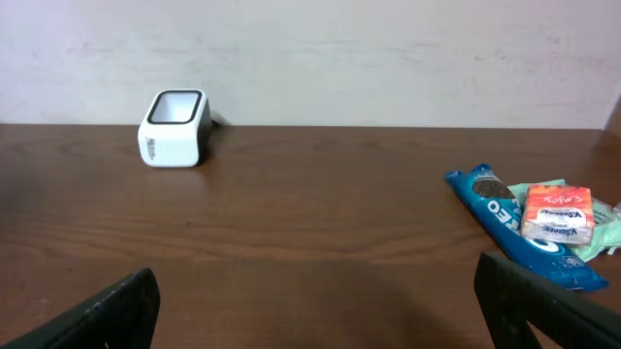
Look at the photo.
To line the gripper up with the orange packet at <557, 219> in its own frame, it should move 9 inches to the right and 4 inches down.
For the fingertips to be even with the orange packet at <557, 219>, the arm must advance 7 inches.
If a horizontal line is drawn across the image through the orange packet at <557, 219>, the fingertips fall below it.
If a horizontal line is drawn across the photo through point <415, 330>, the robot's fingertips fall above it.
